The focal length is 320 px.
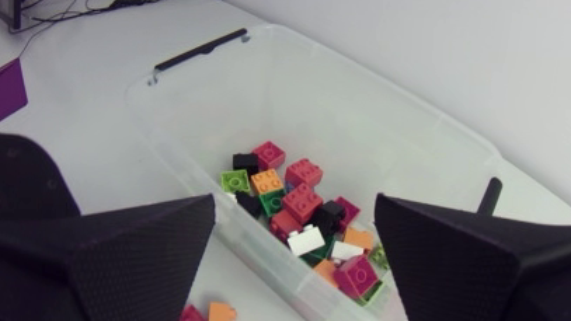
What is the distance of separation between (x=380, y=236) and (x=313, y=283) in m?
0.06

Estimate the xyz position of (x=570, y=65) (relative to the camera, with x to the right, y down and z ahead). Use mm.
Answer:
(422, -124, 315)

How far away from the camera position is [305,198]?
33.9 centimetres

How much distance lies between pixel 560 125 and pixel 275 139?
1.502 feet

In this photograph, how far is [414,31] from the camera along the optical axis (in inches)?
19.14

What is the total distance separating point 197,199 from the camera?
0.319 ft

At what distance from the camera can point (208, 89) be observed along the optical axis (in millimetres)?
312

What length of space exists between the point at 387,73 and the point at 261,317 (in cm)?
48.1

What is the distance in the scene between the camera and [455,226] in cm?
6.3

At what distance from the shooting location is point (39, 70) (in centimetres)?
53.9

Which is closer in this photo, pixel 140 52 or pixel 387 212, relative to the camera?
pixel 387 212

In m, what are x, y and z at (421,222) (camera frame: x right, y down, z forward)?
(0.036, 0.017, 0.079)

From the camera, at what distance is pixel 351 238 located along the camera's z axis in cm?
32.8

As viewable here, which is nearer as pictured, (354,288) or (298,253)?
(354,288)

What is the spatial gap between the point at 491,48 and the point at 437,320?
48.8cm

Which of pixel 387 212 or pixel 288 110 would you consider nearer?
pixel 387 212

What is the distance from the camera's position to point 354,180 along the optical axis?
352 mm
